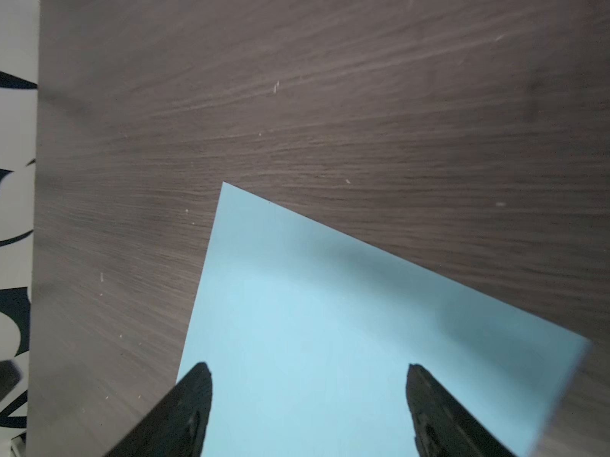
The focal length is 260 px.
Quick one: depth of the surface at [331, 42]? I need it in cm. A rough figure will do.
approximately 14 cm

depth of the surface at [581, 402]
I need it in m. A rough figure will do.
approximately 0.09 m

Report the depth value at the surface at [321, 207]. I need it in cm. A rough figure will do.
approximately 14 cm

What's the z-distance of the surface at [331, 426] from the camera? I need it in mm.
approximately 137 mm

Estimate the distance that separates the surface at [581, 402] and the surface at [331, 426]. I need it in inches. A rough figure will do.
approximately 4 in

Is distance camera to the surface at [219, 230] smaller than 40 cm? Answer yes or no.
yes

